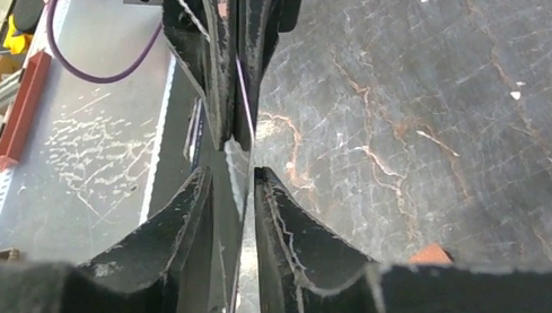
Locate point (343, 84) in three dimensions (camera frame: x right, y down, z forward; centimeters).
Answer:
(5.3, -5.7, 38.7)

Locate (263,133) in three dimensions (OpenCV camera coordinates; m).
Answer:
(-0.011, -0.020, 0.422)

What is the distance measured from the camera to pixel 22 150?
0.719 meters

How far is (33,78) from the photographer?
0.757 metres

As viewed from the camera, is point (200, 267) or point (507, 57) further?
point (507, 57)

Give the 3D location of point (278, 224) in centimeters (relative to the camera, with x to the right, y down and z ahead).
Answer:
(0.0, 1.3, 9.8)

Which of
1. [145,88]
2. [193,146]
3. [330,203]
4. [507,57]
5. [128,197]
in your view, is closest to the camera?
[507,57]

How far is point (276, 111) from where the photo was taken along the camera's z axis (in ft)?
1.387

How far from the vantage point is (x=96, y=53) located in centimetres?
69.3

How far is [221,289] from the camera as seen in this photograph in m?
0.382

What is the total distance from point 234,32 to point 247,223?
25.8 centimetres

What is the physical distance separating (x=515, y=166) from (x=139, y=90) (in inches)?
16.55

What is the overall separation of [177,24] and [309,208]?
0.198m

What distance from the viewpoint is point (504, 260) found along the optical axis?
0.900 feet

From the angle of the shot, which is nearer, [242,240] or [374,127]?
[374,127]

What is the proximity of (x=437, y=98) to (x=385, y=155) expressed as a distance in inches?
2.00

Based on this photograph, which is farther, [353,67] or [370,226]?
[353,67]

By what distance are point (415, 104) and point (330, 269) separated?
28.4 centimetres

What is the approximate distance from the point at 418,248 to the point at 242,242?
138 millimetres

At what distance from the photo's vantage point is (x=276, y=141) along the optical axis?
1.344ft

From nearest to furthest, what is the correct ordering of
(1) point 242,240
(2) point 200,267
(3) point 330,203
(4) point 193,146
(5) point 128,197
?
(2) point 200,267
(3) point 330,203
(1) point 242,240
(4) point 193,146
(5) point 128,197

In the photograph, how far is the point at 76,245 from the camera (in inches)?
20.79

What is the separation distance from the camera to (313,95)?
0.402 metres
